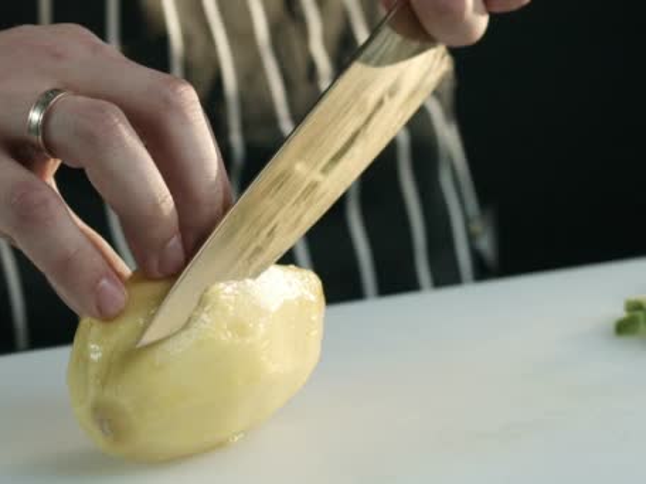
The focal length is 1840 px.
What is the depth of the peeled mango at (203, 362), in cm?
52.3
